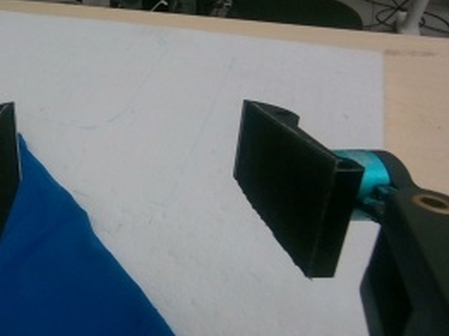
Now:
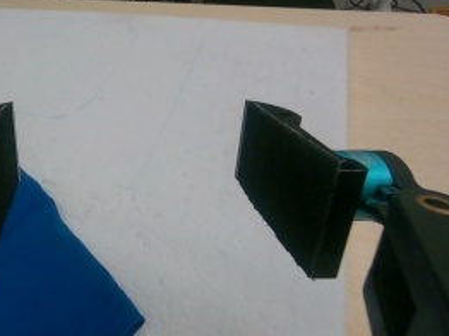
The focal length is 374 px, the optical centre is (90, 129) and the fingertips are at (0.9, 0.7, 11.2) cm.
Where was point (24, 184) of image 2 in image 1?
[54, 194]
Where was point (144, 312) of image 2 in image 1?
[176, 332]
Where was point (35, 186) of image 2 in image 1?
[67, 196]
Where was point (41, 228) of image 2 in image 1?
[73, 241]
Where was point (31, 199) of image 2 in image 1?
[63, 210]
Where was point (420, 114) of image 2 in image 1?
out of view
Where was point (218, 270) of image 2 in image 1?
[251, 293]
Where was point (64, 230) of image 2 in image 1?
[96, 243]
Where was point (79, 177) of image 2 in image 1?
[111, 190]
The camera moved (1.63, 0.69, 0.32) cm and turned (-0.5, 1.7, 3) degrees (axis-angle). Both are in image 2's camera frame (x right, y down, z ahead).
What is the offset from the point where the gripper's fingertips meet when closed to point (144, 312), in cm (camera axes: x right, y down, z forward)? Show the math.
Match in image 1: (176, 332)
Lens distortion: small
Without the rotation = (176, 332) rotated by (0.5, -1.7, -3) degrees = (174, 322)
Disparity in x = 174 - 144 = 30 px
Pixels from centre = 174 - 90 = 84 px
Depth = (focal length * move right - pixels from centre * move ahead) / disparity = (374 * 1.63 - 84 * 0.32) / 30 = (609.62 - 26.88) / 30 = 582.74 / 30 = 19.4 cm
Right of the camera = (x - centre x) * depth / focal length = (144 - 90) * 19.4 / 374 = 2.8 cm
Down from the camera = (y - centre y) * depth / focal length = (312 - 129) * 19.4 / 374 = 9.5 cm
Offset = (right, down, depth) - fingertips = (2.8, 9.5, 19.4) - (0.9, 0.7, 11.2) = (1.9, 8.8, 8.2) cm
Would closing now pinch that exact spot? no
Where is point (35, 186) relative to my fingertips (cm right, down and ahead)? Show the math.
Match in image 1: (67, 196)
Lens distortion: small
Without the rotation = (67, 196) rotated by (0.5, -1.7, -3) degrees = (59, 194)
Disparity in x = 59 - 35 = 24 px
Pixels from centre = 59 - 90 = -31 px
Depth = (focal length * move right - pixels from centre * move ahead) / disparity = (374 * 1.63 - (-31) * 0.32) / 24 = (609.62 - (-9.92)) / 24 = 619.54 / 24 = 25.8 cm
Right of the camera = (x - centre x) * depth / focal length = (35 - 90) * 25.8 / 374 = -3.8 cm
Down from the camera = (y - centre y) * depth / focal length = (186 - 129) * 25.8 / 374 = 3.9 cm
Offset = (right, down, depth) - fingertips = (-3.8, 3.9, 25.8) - (0.9, 0.7, 11.2) = (-4.7, 3.2, 14.6) cm
Would closing now pinch that exact spot? no
